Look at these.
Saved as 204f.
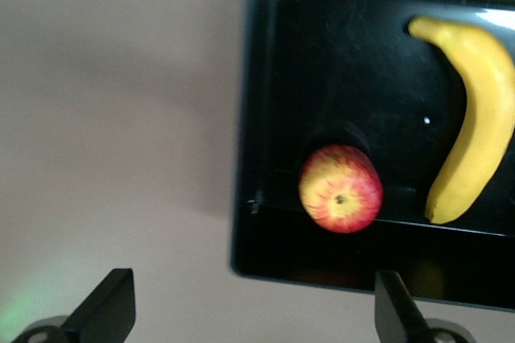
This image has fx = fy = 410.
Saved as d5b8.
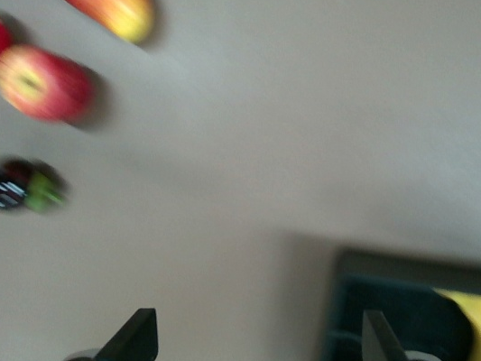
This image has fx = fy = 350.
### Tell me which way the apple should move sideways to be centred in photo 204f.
Left

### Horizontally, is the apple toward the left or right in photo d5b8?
Left

